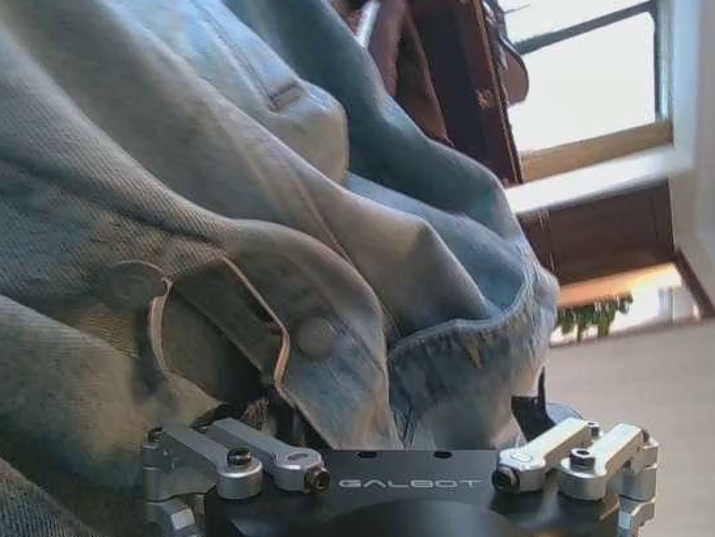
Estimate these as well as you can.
Given point (528, 287) and point (698, 523), return the one farther from the camera.
a. point (698, 523)
b. point (528, 287)
=> a.
How far apart, point to point, are point (567, 231) and point (698, 523)?
a. 2.1 ft
b. 8.1 ft
c. 4.1 ft
=> b.
I want to know how far point (567, 231) is from the camera.
a. 9.6 ft
b. 14.9 ft
=> b.
Give me the range from the camera to point (650, 204).
a. 8.7 ft
b. 22.9 ft
c. 14.1 ft
=> c.
What distance separates point (703, 241) from the camera?
a. 43.3 ft
b. 14.5 ft
c. 8.4 ft
d. 25.0 ft
=> b.
Tell me how far into the scene point (697, 280) sits, measured from the camera.
a. 8.6 ft
b. 21.9 ft
c. 13.7 ft
=> c.
depth from camera for point (553, 157)
a. 27.2 ft
b. 49.2 ft
c. 15.0 ft
=> c.
What distance is there between point (650, 204) and point (703, 241)?
a. 5.9 ft
b. 2.1 ft
c. 3.5 ft
=> b.
